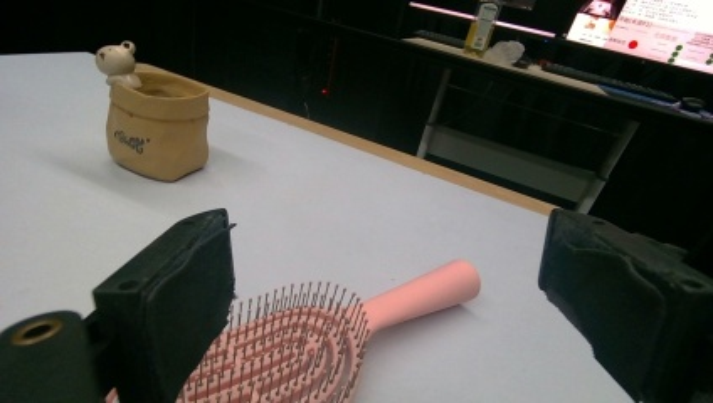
After rotating the image 180 degrees, would the bottle @ column 481, row 29 be shown higher than the pink vented hairbrush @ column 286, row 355?
1: no
2: yes
1

Which direction word would guide someone correctly about where the bottle @ column 481, row 29 is relative to the pink vented hairbrush, right or left?
1: right
2: left
1

If the wrist camera rolled 180 degrees about its lens axis, on which side of the pink vented hairbrush would the bottle @ column 481, row 29 appear, left or right?
1: left
2: right
1

